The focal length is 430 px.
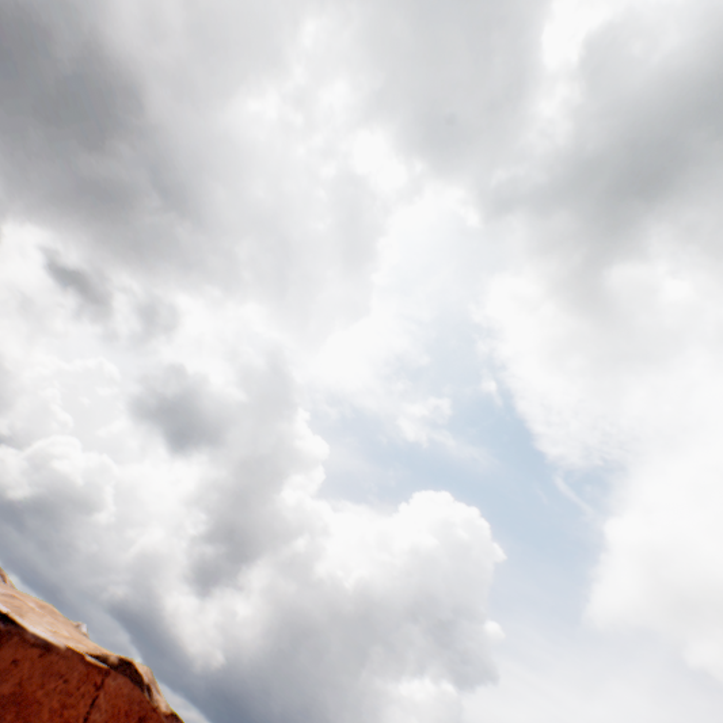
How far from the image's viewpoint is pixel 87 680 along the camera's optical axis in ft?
40.1

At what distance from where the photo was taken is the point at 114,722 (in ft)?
42.7

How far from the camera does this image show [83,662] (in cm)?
1216

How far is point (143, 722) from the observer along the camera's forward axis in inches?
552

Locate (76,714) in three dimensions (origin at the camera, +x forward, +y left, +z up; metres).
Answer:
(12.01, 7.94, -9.70)

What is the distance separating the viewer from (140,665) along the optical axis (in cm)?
1519

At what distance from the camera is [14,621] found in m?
10.7

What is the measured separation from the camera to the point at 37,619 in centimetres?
1359

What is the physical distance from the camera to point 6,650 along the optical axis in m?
10.3

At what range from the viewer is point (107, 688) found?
504 inches
